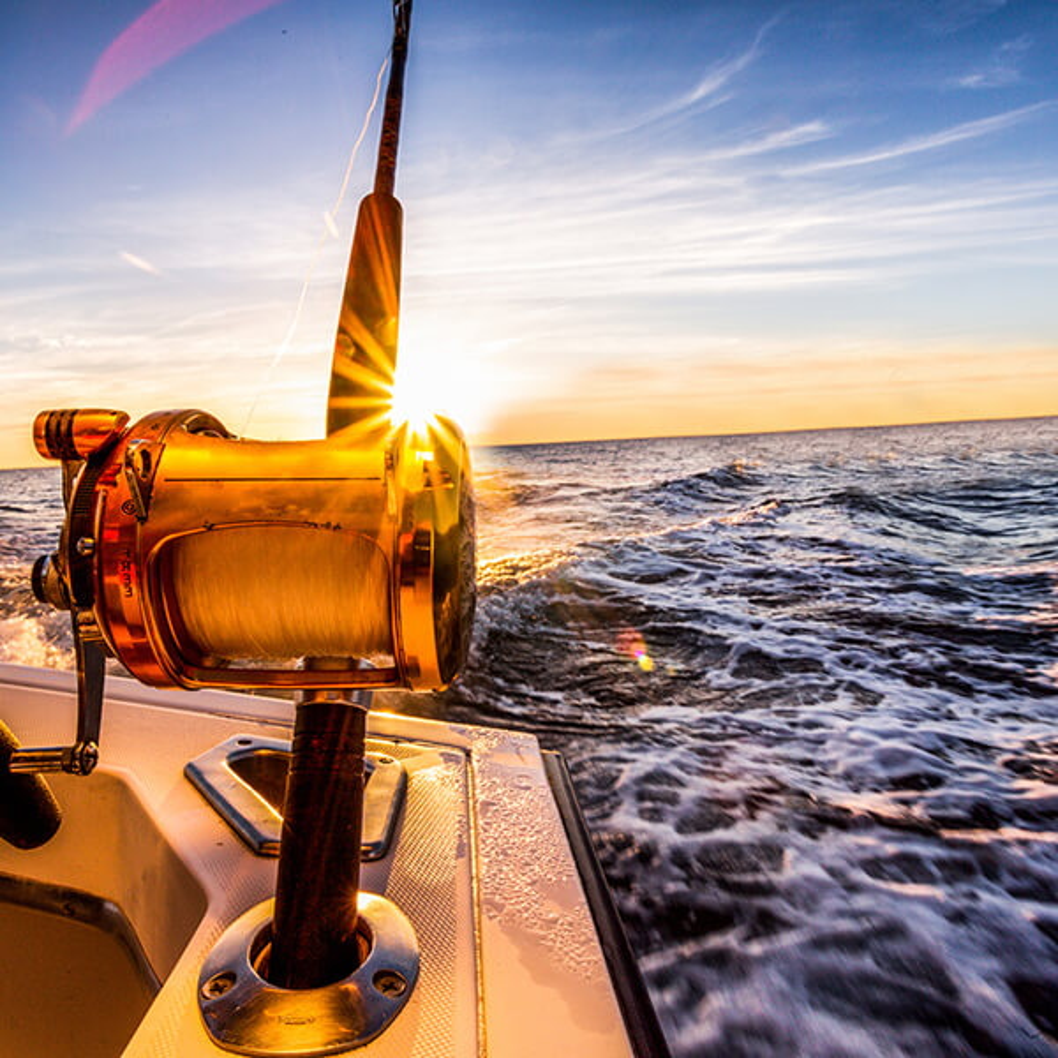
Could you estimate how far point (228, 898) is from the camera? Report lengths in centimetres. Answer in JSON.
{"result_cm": 38.4}
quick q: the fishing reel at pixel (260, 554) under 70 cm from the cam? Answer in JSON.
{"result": true}
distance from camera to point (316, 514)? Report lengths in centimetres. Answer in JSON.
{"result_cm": 27.9}
